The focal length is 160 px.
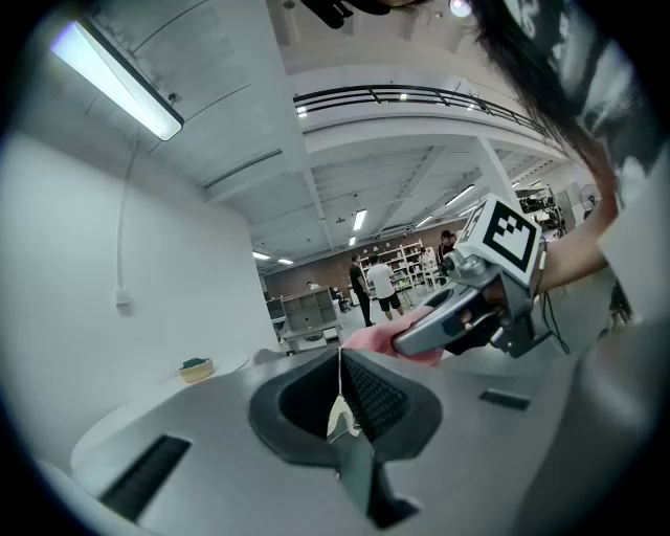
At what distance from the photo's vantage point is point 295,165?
150.6 cm

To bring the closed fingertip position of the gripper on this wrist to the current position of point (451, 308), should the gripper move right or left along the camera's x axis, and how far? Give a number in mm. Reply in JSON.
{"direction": "right", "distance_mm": 104}

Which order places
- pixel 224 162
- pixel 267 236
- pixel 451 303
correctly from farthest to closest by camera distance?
1. pixel 267 236
2. pixel 224 162
3. pixel 451 303

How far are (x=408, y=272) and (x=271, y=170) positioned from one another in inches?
173.81

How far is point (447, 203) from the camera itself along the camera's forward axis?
3.712 m

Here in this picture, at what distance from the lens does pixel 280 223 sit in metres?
3.205

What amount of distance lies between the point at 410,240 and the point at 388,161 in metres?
3.029

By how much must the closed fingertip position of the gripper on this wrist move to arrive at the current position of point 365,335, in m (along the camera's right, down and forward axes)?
(0.024, 0.017, 0.051)

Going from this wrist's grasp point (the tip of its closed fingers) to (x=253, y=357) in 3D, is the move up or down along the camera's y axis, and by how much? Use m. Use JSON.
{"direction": "down", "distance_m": 1.019}

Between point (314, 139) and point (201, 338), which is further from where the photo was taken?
point (314, 139)

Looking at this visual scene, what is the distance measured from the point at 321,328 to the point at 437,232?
15.545ft

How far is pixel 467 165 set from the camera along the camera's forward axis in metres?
2.500

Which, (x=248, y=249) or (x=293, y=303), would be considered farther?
(x=293, y=303)

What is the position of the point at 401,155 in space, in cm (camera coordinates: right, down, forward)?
(103.9, -183.0, 209.0)

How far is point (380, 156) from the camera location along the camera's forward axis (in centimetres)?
205.0

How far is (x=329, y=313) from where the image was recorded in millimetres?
2669

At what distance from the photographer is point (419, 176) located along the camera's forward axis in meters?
2.609

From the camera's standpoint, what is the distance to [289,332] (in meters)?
2.632

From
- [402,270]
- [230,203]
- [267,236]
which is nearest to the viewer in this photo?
[230,203]

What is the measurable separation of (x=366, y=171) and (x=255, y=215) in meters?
2.085

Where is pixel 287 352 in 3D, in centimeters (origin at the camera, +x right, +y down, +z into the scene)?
(-66.9, 113.0, 196.8)

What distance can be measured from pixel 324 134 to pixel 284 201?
140.9 cm

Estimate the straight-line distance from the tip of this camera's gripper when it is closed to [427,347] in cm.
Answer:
9.4

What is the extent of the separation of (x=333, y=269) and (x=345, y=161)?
130.02 inches

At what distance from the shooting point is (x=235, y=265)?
74.79 inches

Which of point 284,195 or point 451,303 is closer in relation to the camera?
point 451,303

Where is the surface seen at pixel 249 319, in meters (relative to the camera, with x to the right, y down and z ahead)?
(-1.134, 0.656, 1.867)
